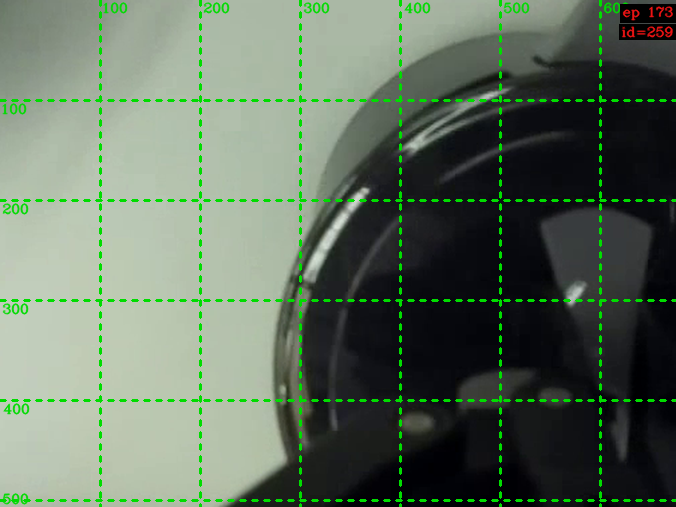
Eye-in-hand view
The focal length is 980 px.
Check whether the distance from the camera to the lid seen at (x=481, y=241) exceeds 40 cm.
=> no
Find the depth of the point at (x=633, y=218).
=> 17.9 cm
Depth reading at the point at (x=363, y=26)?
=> 25.8 cm
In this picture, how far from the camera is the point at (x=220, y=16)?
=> 25.7 cm
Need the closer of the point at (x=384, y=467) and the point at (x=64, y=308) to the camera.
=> the point at (x=384, y=467)
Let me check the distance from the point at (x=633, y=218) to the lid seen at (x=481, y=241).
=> 2.9 cm
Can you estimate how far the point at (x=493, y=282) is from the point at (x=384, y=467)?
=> 7.6 cm
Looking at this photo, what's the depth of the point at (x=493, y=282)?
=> 18.2 cm
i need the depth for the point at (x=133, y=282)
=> 28.1 cm
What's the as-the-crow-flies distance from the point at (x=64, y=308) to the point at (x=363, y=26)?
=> 11.5 cm
